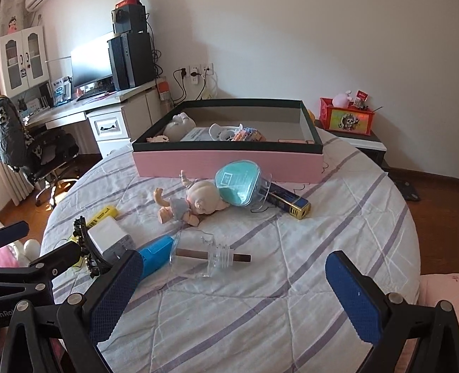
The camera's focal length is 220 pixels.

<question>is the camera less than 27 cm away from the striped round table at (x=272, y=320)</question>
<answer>yep</answer>
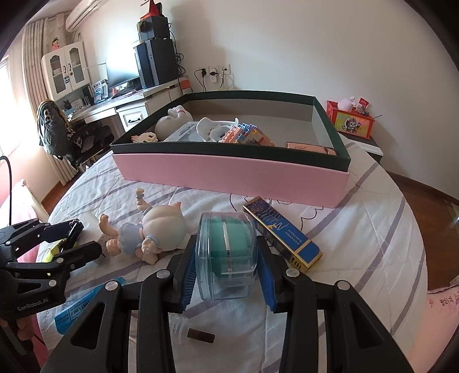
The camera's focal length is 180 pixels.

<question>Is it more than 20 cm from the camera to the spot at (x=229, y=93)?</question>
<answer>yep</answer>
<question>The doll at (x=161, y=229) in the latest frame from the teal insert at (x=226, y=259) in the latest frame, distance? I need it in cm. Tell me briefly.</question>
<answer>The distance is about 6.3 cm.</answer>
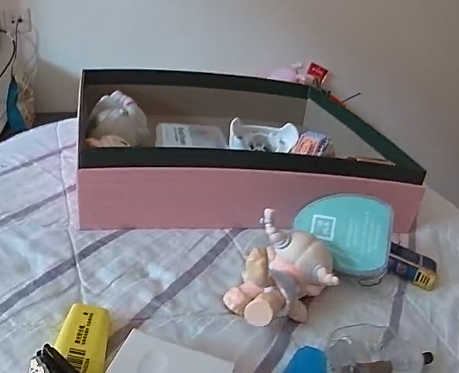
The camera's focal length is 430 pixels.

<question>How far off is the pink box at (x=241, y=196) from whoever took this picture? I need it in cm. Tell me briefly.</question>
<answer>About 29.8 cm.</answer>
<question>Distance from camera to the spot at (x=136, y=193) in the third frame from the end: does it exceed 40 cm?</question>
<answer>nope</answer>
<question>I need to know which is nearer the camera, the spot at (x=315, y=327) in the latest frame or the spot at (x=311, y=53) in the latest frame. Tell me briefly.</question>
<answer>It looks like the spot at (x=315, y=327) in the latest frame is nearer.</answer>
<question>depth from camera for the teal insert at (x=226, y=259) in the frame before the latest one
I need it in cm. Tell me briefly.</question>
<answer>Looks like 9.3 cm.</answer>
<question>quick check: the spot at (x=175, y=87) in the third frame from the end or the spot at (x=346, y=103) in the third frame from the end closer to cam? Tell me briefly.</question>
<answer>The spot at (x=346, y=103) in the third frame from the end.</answer>
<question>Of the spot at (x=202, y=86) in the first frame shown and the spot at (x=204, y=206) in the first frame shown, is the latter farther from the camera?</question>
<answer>nope</answer>
